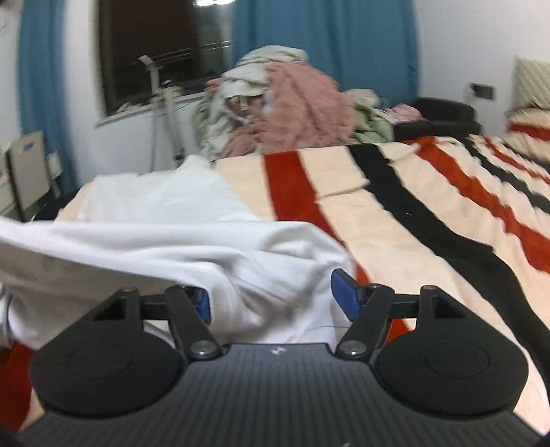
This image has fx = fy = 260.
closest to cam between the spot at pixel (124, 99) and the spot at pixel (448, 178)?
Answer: The spot at pixel (448, 178)
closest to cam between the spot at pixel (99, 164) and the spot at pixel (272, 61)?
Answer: The spot at pixel (272, 61)
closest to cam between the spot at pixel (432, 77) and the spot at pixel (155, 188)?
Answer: The spot at pixel (155, 188)
